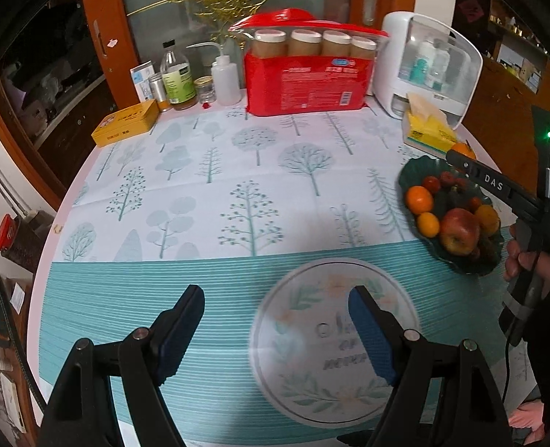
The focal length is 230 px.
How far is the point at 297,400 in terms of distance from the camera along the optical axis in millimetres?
179

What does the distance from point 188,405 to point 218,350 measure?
0.080 metres

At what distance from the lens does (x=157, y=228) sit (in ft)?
0.979

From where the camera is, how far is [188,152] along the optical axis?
1.282 feet

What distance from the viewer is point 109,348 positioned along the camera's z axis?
0.196 feet

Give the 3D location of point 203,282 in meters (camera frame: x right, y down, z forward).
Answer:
(-0.086, 0.070, 0.254)

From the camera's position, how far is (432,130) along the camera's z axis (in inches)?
13.83

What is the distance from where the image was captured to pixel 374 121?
17.60 inches

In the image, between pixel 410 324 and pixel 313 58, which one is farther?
pixel 313 58

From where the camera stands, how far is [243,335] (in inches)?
8.68

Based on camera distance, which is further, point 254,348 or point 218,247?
point 218,247

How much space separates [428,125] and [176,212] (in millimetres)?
503

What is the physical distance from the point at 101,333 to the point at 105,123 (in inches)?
20.58

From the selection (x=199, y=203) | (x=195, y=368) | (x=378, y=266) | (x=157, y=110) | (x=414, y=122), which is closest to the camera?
(x=195, y=368)

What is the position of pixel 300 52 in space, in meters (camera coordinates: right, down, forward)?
(0.048, -0.319, 0.327)

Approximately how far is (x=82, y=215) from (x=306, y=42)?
535mm

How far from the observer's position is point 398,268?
0.843ft

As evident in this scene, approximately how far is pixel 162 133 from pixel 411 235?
0.532 metres

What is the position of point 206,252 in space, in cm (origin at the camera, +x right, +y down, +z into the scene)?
(-8.8, 3.6, 27.7)

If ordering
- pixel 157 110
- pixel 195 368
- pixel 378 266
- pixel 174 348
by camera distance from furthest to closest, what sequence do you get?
pixel 157 110, pixel 378 266, pixel 195 368, pixel 174 348

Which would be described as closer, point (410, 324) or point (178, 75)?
point (410, 324)

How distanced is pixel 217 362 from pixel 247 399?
5.2cm

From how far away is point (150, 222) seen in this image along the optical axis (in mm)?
305
